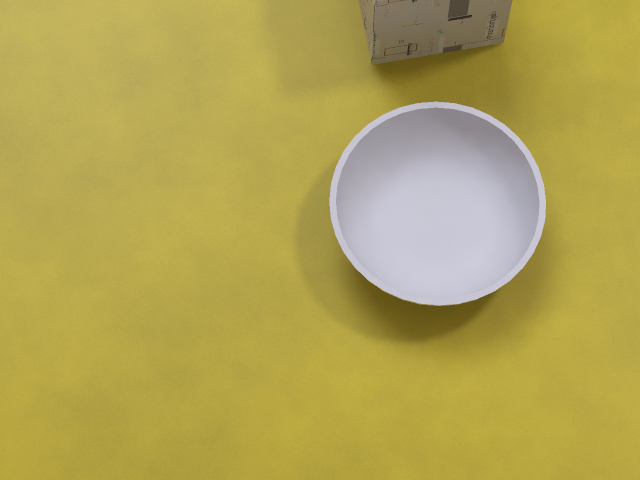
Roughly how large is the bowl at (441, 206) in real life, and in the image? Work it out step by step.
Real size: about 9.8 cm
Endpoints: (363, 128), (512, 277)
Apparent size = sqrt((512 - 363)^2 + (277 - 128)^2) = 211 px
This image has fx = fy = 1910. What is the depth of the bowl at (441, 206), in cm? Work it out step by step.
Depth = focal length * real size / apparent size = 1910 * 9.8 / 211 = 88.7 cm
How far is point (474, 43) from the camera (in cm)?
92.0
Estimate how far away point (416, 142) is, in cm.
89.8
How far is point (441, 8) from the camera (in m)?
0.88
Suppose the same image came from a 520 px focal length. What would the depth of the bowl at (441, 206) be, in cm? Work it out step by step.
Depth = focal length * real size / apparent size = 520 * 9.8 / 211 = 24.2 cm
